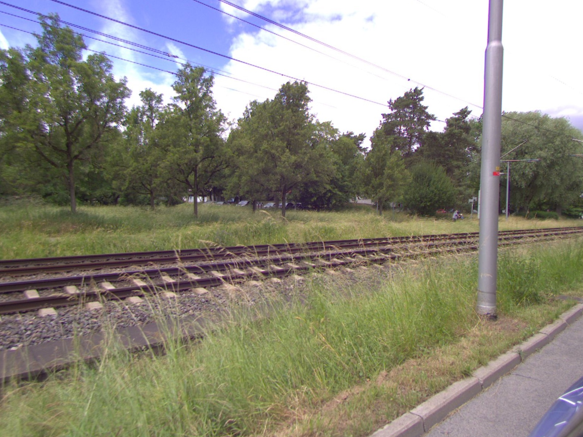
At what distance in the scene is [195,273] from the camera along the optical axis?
342 inches

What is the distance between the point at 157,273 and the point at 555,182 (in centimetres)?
6735

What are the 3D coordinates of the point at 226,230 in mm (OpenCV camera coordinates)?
(-3212, 550, 18383)

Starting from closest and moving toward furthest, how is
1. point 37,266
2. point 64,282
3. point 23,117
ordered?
1. point 64,282
2. point 37,266
3. point 23,117

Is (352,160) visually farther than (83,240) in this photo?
Yes

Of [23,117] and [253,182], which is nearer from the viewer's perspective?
[23,117]

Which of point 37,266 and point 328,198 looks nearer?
point 37,266

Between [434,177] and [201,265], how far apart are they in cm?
4212

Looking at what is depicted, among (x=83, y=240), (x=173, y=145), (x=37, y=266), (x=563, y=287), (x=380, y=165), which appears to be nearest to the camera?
(x=563, y=287)

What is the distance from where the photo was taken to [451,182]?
1777 inches

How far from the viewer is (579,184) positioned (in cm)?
7738

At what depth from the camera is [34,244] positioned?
1239cm

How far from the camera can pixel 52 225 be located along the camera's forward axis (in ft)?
56.6

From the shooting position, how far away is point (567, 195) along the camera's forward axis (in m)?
78.6

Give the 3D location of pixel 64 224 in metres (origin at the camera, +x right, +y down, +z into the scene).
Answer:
(-10.65, 0.29, 17.15)

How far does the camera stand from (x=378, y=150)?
3804cm

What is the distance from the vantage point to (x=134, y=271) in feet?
25.3

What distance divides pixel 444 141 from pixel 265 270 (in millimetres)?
43939

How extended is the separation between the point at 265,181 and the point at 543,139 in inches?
2015

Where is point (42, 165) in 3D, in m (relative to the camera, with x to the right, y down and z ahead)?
(-12.03, -2.48, 17.54)

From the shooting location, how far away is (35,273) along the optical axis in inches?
311

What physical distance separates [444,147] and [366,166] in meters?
15.1

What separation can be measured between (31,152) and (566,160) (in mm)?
67508
